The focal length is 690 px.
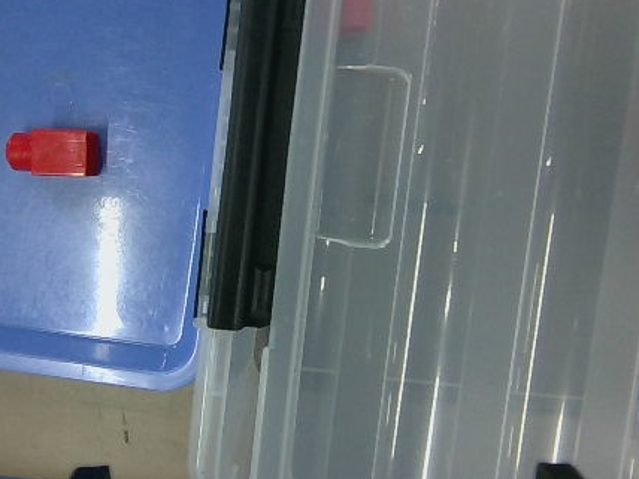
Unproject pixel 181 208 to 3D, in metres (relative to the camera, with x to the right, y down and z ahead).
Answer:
(-0.099, -0.023, 0.490)

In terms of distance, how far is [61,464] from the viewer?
0.507 metres

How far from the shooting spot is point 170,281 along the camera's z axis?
1.628 feet

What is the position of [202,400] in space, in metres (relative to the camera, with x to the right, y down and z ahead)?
(-0.057, 0.078, 0.334)

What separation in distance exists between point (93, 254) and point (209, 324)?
203 millimetres

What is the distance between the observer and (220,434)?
0.334 m

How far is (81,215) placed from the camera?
0.485m

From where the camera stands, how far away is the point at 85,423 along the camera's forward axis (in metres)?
0.504

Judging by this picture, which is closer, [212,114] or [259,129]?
[259,129]

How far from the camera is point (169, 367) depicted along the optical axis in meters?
0.483

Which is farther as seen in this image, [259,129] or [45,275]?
[45,275]

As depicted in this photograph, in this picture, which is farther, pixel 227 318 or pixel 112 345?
pixel 112 345

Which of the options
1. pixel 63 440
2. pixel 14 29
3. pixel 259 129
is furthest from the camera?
pixel 63 440

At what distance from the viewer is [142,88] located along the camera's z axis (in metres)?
0.478

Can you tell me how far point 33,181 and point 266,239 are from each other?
9.33 inches

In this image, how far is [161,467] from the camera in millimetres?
512

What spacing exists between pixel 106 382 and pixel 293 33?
0.283 m

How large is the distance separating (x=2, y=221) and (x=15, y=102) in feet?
0.281

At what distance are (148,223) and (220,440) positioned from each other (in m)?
0.204

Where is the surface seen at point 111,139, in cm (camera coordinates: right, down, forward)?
(-14.8, -7.1, 48.1)

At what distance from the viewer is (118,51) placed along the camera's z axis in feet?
1.553

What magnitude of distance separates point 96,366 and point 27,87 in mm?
202

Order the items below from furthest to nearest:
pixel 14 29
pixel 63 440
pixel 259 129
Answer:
pixel 63 440 > pixel 14 29 > pixel 259 129
